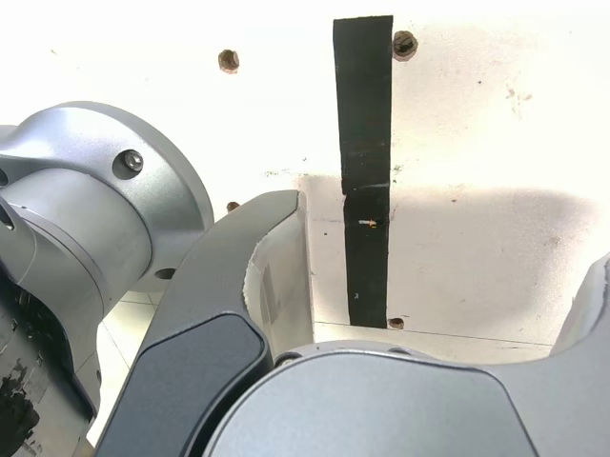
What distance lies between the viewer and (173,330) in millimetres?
73

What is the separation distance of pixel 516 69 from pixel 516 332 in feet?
0.419

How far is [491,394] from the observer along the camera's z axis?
0.174 ft

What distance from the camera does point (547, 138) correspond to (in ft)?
0.434

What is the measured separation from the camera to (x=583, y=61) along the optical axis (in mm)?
117

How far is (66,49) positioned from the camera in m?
0.152

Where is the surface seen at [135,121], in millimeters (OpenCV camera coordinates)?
(-72, -47, 160)

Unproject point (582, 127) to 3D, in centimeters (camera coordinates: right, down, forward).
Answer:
(9.7, -3.5, 12.8)

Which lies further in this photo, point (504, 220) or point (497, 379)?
point (504, 220)

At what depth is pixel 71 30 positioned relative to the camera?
148 mm

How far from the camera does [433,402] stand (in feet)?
0.174

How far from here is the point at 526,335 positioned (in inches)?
7.29

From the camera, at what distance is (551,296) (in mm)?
169

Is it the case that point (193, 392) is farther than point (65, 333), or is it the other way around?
point (65, 333)

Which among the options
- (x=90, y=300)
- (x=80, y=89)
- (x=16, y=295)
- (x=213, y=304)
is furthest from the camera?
(x=80, y=89)

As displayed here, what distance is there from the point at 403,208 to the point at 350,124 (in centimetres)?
4.3

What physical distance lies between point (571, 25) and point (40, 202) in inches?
7.47

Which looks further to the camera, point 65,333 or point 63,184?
point 63,184

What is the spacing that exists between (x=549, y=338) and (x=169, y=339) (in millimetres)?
188

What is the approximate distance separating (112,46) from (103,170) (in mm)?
50

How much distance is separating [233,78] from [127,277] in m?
0.095

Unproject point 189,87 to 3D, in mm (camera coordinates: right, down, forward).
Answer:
(-46, -58, 150)

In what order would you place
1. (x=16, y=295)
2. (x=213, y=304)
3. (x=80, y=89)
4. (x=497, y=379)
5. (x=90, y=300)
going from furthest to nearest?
(x=80, y=89), (x=90, y=300), (x=16, y=295), (x=213, y=304), (x=497, y=379)
